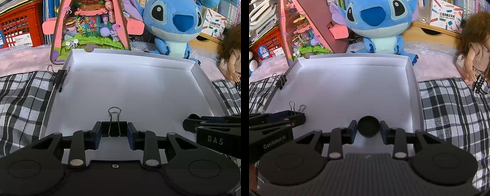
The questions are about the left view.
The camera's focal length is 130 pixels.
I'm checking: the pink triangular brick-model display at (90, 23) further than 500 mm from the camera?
No.
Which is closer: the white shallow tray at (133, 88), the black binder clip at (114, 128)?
black binder clip
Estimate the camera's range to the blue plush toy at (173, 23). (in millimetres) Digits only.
205
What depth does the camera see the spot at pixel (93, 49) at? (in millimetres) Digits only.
242
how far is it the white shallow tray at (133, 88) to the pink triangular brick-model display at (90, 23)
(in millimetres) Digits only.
151
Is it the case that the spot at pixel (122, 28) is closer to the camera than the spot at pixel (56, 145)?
No.
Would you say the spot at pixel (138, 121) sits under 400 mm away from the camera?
Yes.
